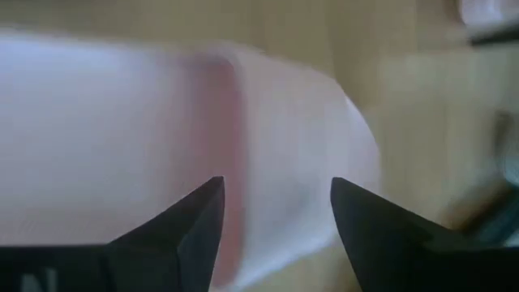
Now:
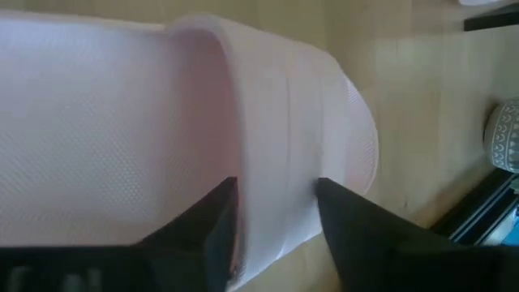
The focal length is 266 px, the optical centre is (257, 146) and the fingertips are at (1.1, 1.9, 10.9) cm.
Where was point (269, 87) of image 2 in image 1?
[274, 110]
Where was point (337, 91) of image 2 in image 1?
[338, 111]
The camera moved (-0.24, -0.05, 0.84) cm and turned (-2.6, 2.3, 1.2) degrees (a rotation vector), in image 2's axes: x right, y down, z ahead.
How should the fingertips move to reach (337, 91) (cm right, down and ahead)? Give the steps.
Same point in image 1: (338, 111)
Lens distortion: small, but there's too little parallax to triangulate reliably
Estimated depth ≈ 11.4 cm
Right of the camera = (x - centre x) * depth / focal length = (337 - 257) * 11.4 / 266 = 3.4 cm
Down from the camera = (y - centre y) * depth / focal length = (91 - 146) * 11.4 / 266 = -2.4 cm
Offset = (right, down, depth) - fingertips = (3.4, -2.4, 11.4) - (1.1, 1.9, 10.9) = (2.3, -4.3, 0.5) cm
Would the fingertips close on that exact spot? no
